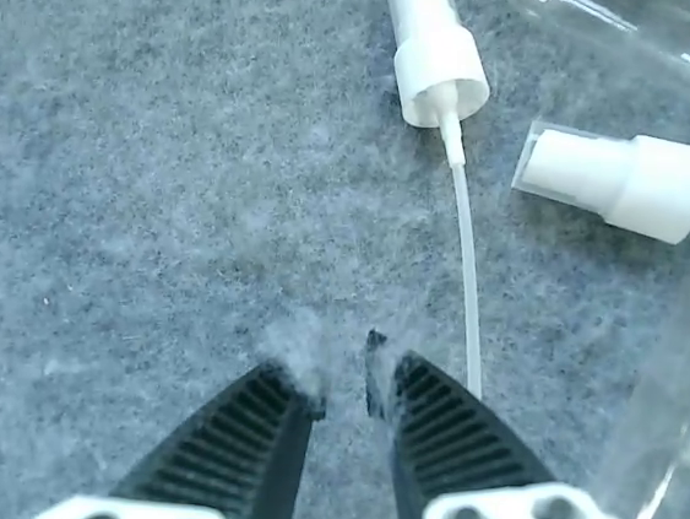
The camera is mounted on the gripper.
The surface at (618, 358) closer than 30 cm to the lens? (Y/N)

Y.

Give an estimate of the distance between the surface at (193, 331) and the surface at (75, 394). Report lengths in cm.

3.9

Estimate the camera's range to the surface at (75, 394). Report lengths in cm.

16.1

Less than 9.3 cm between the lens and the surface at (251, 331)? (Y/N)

N.

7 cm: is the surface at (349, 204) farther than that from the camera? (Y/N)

Y.

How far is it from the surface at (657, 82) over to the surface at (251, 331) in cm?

13.1

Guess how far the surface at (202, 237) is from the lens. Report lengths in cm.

16.5

